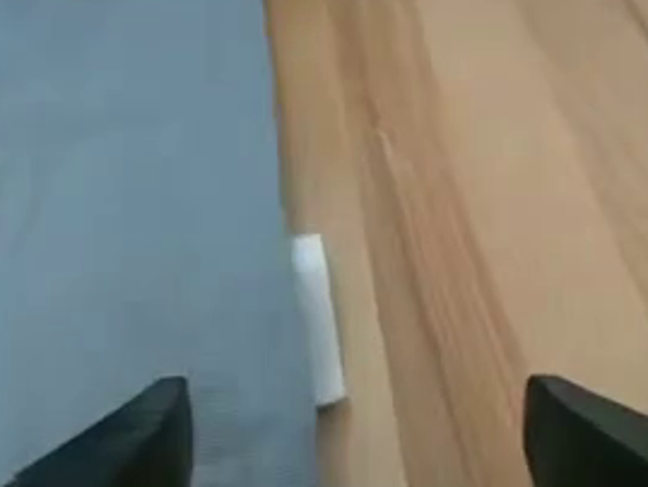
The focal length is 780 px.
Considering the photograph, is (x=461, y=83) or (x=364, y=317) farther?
(x=461, y=83)

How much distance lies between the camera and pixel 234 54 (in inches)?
8.53

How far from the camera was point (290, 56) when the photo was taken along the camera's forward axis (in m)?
0.214

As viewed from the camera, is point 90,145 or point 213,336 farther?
point 90,145

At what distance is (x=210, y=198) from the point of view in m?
0.182

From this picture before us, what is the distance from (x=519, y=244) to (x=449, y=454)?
5.0 cm

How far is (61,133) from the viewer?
0.201 meters

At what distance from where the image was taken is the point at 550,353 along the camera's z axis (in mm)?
146

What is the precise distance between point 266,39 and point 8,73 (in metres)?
0.074

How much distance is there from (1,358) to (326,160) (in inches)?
3.34

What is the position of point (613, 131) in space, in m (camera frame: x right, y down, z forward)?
(0.065, -0.025, 0.182)

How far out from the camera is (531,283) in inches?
6.17

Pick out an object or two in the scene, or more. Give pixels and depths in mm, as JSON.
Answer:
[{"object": "white tag", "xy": [316, 319], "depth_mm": 156}]

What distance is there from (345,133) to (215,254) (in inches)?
1.79

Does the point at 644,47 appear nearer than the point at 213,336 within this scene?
No

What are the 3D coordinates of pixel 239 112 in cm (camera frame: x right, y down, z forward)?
(-2.2, -3.3, 20.1)

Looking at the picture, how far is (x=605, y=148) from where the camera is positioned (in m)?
0.179

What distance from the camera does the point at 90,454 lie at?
78mm
